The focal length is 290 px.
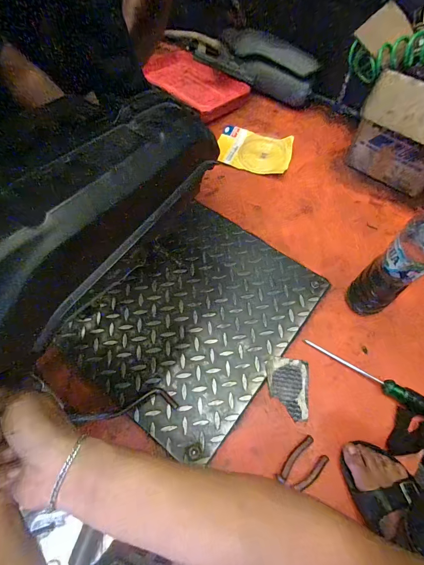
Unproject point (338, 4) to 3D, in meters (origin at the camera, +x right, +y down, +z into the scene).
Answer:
(0.362, -0.797, 0.846)

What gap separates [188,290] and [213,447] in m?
0.332

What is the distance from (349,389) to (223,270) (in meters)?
0.373

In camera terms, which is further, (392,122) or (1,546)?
(392,122)

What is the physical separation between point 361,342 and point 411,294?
19.5cm

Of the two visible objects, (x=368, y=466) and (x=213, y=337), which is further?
(x=213, y=337)

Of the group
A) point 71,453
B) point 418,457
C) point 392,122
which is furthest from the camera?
point 392,122

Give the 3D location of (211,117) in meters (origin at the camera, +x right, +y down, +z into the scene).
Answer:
(-0.003, -0.542, 0.969)

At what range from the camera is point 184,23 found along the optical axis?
107.8cm

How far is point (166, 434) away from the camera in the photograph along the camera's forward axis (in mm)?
553

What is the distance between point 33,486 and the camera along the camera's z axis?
0.237 meters

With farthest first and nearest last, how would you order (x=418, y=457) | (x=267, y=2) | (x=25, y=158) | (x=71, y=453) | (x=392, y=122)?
(x=267, y=2) → (x=392, y=122) → (x=418, y=457) → (x=25, y=158) → (x=71, y=453)

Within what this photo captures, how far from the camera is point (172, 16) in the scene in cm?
106.9

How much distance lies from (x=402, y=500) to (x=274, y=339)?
32.7 cm

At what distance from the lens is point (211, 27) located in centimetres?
106.9

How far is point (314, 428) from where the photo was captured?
1.838 feet

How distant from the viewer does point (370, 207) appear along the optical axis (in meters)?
0.817

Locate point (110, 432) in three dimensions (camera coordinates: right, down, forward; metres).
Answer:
(-0.186, 0.275, 0.534)

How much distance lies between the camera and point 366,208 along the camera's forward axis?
81.5 cm

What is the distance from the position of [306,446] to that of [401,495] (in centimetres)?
15.3

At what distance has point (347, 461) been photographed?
0.505 metres

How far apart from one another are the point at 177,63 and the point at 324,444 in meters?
1.345

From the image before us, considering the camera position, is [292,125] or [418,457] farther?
[292,125]
